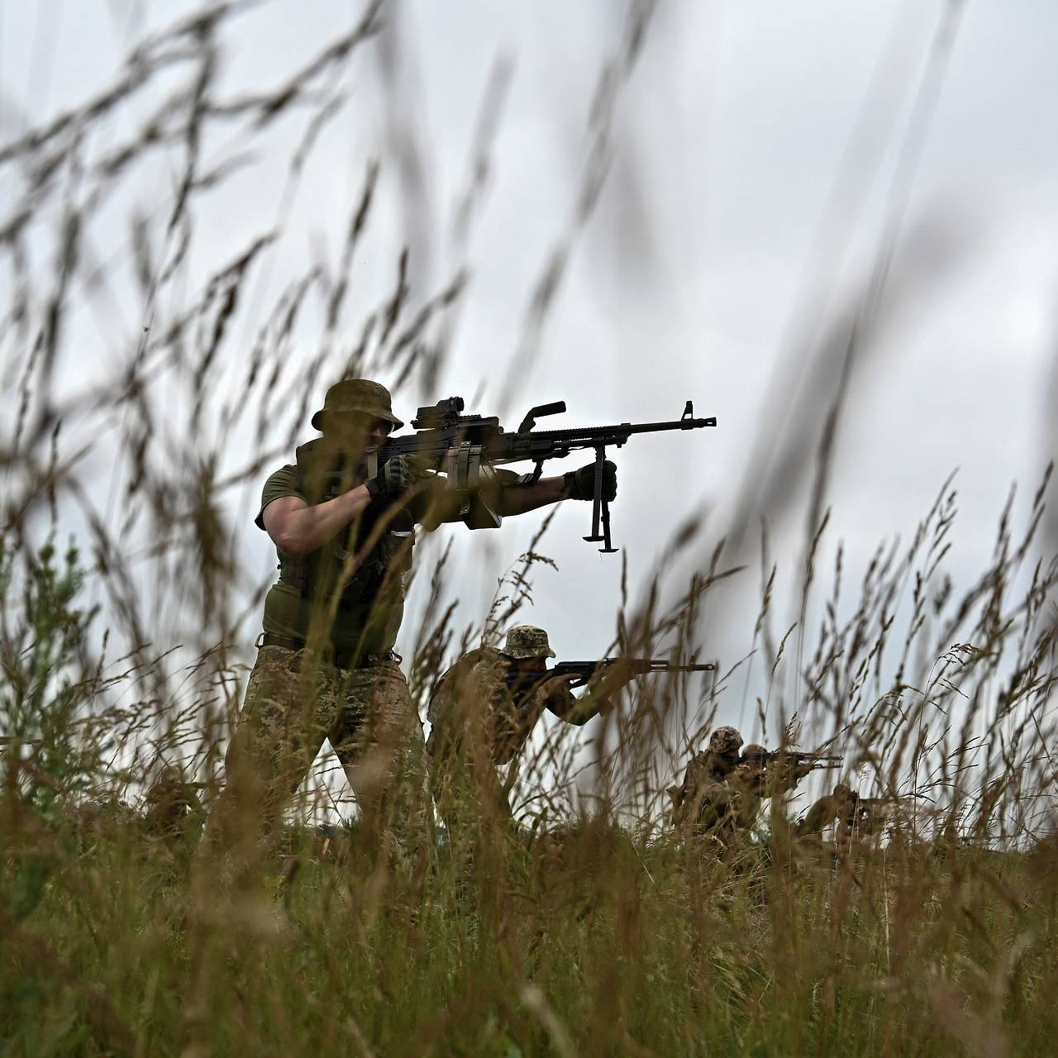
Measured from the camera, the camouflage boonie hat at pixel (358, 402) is 4.7 metres away.
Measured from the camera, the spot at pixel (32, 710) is 5.0 metres away.
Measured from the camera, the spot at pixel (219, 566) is 4.7 metres away.
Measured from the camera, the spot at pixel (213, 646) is 4.8 metres away.
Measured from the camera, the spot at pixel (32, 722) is 5.0 metres away.
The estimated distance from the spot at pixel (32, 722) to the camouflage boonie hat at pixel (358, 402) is 1.4 metres.
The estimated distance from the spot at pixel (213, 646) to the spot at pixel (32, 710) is 0.7 metres.
